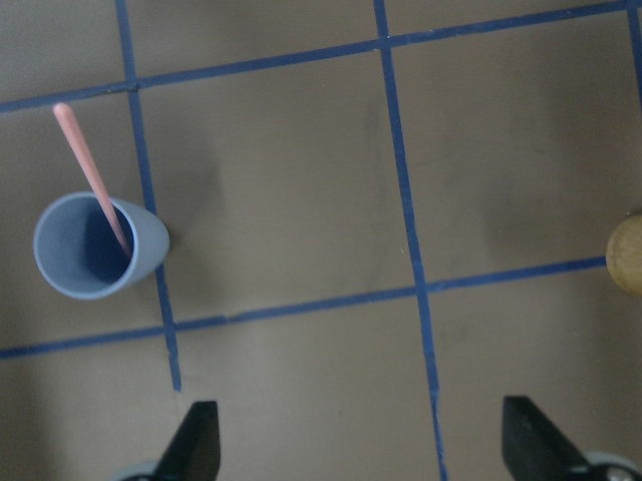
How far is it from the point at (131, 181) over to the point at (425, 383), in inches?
The direct distance between the point at (131, 181) and the point at (425, 383) works out to 13.5 in.

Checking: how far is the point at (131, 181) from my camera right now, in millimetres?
Relative to the camera, the point at (131, 181) sits at a depth of 443 mm.

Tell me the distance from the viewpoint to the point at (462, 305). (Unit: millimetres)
The camera sees the point at (462, 305) at a depth of 446 mm.

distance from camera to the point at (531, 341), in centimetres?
The z-distance from the camera to the point at (531, 341) is 44.8 cm.

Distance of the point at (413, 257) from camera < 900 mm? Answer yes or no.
Yes

